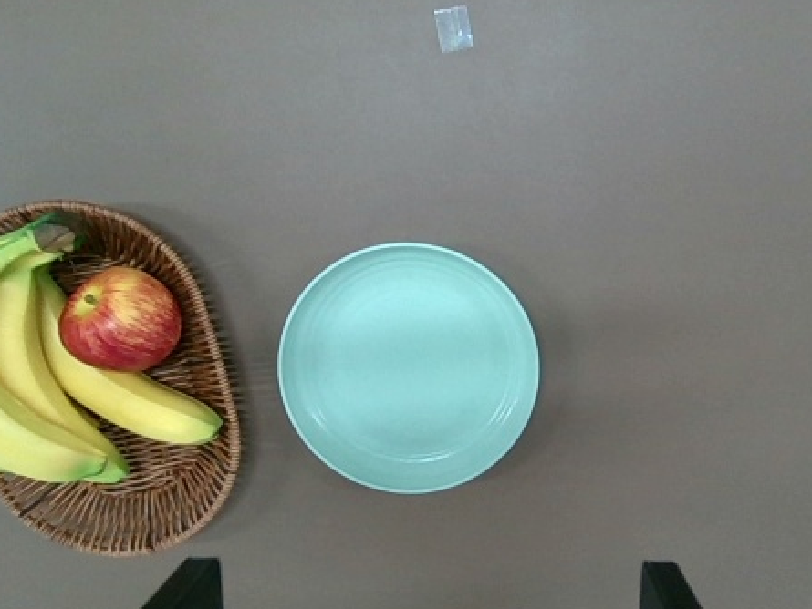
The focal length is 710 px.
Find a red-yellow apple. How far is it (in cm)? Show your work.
Location: (121, 318)
Endpoints: (84, 360), (162, 282)
Apparent size = √((162 - 84)² + (360 - 282)²) = 110 px
Physical size ≈ 7.2 cm
Distance from the camera = focal length · physical size / apparent size = 710 · 7.2 / 110 = 46.5 cm
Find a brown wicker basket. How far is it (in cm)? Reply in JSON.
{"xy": [174, 487], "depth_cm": 57.0}
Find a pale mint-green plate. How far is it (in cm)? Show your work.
Location: (409, 372)
Endpoints: (278, 368), (539, 368)
Apparent size = 539 - 278 = 261 px
Physical size ≈ 19.8 cm
Distance from the camera = focal length · physical size / apparent size = 710 · 19.8 / 261 = 53.9 cm
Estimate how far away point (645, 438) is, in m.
0.575
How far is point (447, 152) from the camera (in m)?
0.531
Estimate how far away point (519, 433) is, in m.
0.548
